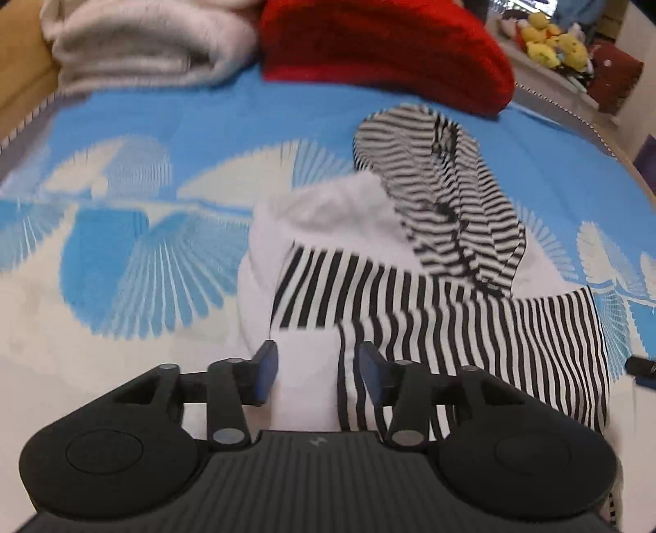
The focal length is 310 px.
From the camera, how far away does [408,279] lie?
0.298m

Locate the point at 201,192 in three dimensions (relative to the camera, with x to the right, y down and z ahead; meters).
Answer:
(-0.140, -0.097, 0.330)

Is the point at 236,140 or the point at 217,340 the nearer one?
the point at 217,340

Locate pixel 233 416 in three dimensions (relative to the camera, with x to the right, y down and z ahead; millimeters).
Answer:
(-22, 35, 68)

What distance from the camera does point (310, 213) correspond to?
0.315 metres

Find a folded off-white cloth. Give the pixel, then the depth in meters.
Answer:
[143, 44], 0.418 meters

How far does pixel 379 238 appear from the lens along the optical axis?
31.9cm

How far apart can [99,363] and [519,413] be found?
0.299m

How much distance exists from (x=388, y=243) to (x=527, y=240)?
20.9 cm

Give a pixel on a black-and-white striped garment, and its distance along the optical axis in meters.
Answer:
(410, 295), 0.289 meters

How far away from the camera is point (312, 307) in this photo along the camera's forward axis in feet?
0.895

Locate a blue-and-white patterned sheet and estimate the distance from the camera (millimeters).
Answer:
[122, 245], 282 millimeters

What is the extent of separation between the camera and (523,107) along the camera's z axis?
2.245 ft

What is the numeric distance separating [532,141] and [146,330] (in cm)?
83.1

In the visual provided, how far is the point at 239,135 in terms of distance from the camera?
0.407 metres

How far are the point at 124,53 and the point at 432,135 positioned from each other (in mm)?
659

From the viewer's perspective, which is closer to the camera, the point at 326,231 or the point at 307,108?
the point at 326,231

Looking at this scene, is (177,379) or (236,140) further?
(236,140)

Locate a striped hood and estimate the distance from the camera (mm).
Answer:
(434,192), 371 mm

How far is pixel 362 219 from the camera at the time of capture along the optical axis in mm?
315

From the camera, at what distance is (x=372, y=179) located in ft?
1.029
